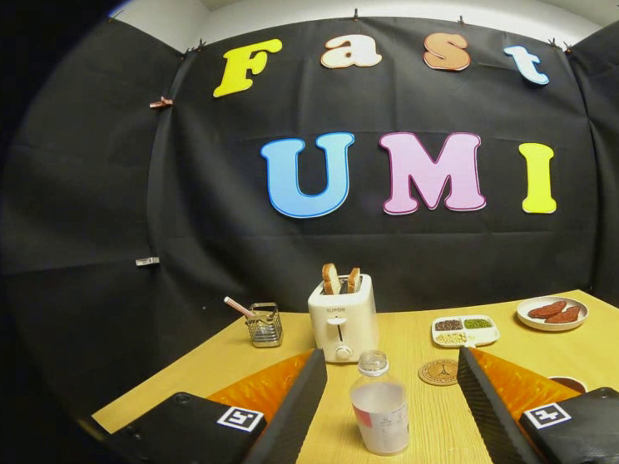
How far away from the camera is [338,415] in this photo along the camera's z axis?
32.8cm

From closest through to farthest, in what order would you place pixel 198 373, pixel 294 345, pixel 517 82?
1. pixel 198 373
2. pixel 294 345
3. pixel 517 82

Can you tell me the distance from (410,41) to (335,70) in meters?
0.34

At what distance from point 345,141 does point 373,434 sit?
0.83 meters

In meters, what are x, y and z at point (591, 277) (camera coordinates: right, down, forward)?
(1.171, 0.226, 0.679)

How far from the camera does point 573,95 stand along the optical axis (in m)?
0.63

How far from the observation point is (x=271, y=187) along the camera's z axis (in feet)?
2.79

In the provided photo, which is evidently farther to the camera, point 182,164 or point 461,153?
point 182,164

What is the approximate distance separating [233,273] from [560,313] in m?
0.99

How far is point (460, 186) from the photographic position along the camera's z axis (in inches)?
29.80

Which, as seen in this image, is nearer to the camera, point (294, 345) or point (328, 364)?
point (328, 364)

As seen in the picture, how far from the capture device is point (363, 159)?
801 millimetres

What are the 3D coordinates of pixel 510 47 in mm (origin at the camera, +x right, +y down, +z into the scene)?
(766, -982, 681)

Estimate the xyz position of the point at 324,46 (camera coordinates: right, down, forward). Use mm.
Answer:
(-18, -806, 813)

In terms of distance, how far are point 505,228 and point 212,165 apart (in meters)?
1.03

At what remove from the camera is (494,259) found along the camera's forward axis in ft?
2.46

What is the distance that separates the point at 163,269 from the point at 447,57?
1.40 m

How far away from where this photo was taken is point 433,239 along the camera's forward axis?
30.62 inches

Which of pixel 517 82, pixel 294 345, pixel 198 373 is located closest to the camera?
pixel 198 373

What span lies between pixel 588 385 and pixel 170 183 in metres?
1.32

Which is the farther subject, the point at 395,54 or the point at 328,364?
the point at 395,54

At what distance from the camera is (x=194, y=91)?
91.2cm

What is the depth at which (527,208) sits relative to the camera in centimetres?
72.3
